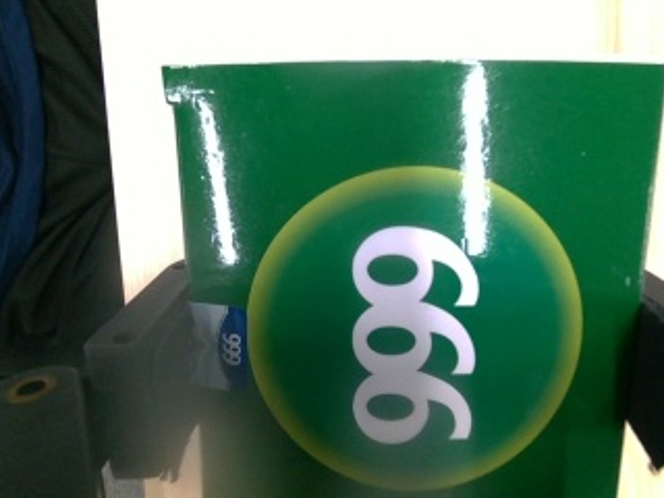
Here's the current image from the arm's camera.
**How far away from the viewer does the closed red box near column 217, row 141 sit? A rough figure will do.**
I can't tell, because I don't see any closed red box.

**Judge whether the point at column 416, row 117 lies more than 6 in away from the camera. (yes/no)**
no

